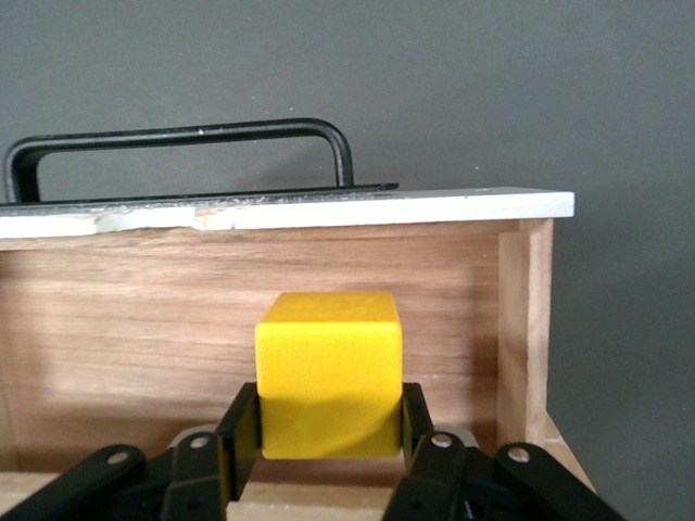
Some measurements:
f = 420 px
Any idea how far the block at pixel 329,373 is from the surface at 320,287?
102mm
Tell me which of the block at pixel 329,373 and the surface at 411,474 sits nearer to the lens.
The surface at 411,474
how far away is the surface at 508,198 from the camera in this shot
151mm
